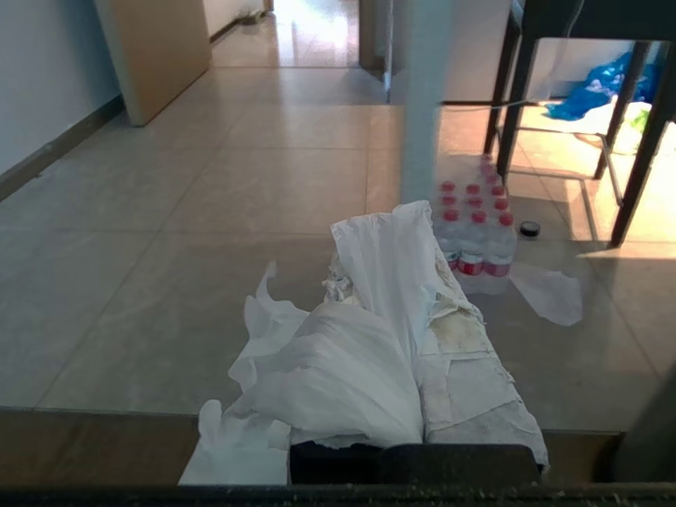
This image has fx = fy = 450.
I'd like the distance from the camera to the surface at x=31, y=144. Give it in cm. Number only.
171.6

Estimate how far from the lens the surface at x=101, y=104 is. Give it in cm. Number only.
214.7

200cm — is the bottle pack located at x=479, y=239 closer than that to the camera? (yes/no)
yes

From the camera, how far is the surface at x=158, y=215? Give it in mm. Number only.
1483

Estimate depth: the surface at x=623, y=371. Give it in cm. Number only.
92.9

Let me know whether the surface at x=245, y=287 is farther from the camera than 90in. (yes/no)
no

